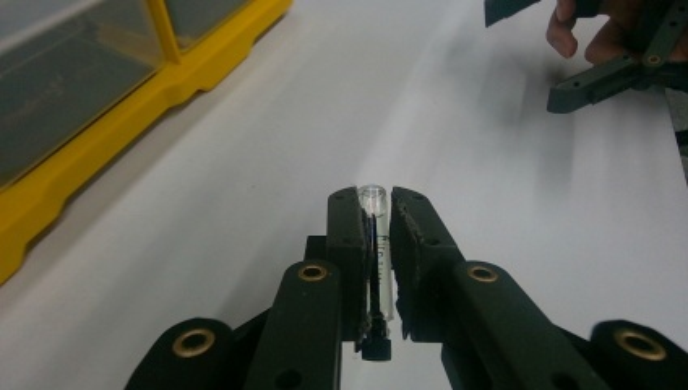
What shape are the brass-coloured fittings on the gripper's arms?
Round, like rings
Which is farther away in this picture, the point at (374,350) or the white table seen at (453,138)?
The white table seen at (453,138)
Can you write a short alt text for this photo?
A black gripper works over a white surface, with a yellow-framed case on the left and a hand with another black gripper at the top right.
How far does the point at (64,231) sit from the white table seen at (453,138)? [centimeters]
Roughly 22.9 cm
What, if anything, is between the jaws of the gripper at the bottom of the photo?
A small, clear tube-like object with a dark end is between the jaws.
